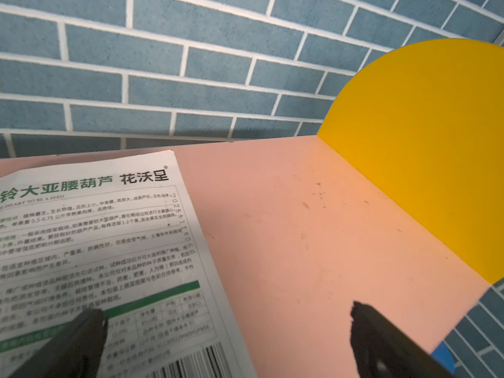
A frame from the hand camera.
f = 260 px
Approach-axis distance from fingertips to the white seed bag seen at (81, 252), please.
0.038 meters ahead.
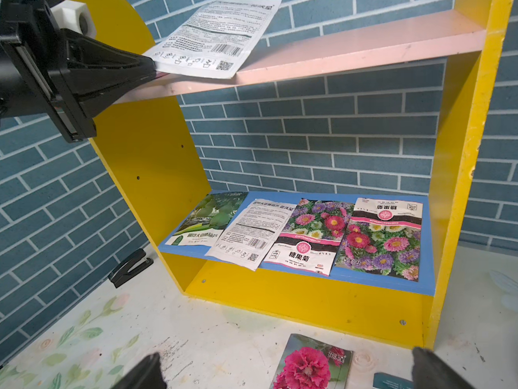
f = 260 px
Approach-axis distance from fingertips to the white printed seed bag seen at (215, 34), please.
0.297 meters ahead.
